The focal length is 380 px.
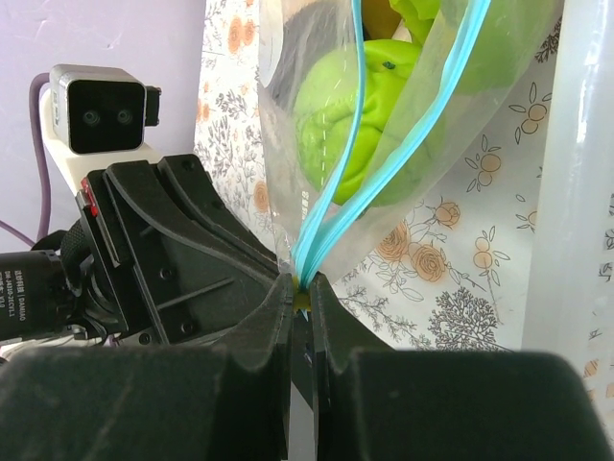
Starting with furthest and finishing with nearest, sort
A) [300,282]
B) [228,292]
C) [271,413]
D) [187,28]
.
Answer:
1. [187,28]
2. [228,292]
3. [300,282]
4. [271,413]

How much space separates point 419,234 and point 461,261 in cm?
3.8

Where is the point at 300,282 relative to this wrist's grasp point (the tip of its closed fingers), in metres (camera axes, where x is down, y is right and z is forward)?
(-0.001, -0.001, -0.010)

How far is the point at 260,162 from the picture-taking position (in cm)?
46.7

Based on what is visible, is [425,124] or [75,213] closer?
[425,124]

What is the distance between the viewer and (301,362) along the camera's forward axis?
1.414 feet

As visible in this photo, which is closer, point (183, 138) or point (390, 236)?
point (390, 236)

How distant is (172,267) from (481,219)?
18.6cm

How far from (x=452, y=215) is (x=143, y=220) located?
192 millimetres

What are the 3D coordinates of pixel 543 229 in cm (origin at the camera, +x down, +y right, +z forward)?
(-0.2, 7.0, 11.1)

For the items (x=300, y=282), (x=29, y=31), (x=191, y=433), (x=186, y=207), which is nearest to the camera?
(x=191, y=433)

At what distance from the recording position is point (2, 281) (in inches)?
8.17

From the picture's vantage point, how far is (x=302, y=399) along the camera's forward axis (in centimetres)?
43.8

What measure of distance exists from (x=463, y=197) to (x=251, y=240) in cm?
14.8

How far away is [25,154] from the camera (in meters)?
0.56

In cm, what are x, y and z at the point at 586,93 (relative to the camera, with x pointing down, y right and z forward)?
(-3.8, 7.5, 10.1)

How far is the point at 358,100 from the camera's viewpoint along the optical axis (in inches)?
5.90

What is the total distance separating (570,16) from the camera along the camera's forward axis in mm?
101

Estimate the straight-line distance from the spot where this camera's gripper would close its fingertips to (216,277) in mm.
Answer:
46

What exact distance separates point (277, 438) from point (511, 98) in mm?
221

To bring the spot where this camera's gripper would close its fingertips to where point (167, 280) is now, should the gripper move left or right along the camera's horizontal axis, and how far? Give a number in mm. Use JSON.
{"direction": "left", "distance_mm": 67}

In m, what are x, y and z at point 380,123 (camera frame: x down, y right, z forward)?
(-0.046, 0.030, 0.156)

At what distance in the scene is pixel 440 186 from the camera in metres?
0.26

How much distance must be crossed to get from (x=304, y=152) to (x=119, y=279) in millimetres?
113

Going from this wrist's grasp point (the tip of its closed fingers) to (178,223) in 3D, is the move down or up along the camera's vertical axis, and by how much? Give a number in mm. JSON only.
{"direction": "up", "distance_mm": 25}

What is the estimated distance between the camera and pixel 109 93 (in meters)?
0.20

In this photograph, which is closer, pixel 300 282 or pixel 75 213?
pixel 300 282
